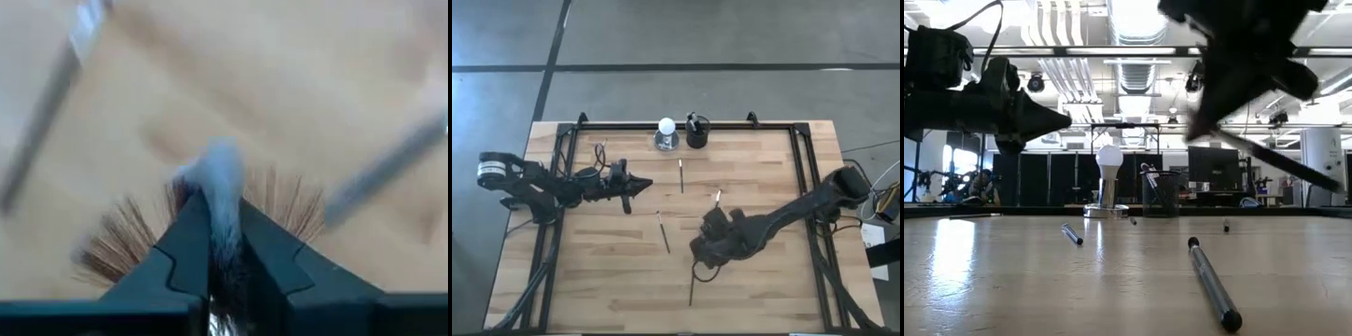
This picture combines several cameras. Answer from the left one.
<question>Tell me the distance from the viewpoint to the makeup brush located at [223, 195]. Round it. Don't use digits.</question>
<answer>ten centimetres</answer>
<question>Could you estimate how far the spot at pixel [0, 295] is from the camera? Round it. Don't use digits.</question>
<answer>twenty-one centimetres</answer>
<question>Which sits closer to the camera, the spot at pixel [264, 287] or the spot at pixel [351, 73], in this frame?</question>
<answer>the spot at pixel [264, 287]</answer>
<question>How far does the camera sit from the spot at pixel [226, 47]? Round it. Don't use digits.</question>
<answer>twenty-four centimetres</answer>
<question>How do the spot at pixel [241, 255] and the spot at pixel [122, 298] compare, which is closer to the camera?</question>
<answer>the spot at pixel [122, 298]</answer>
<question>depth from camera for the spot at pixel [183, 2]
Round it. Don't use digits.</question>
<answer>twenty-five centimetres</answer>
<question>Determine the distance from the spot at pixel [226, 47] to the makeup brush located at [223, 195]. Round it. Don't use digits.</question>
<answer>sixteen centimetres</answer>
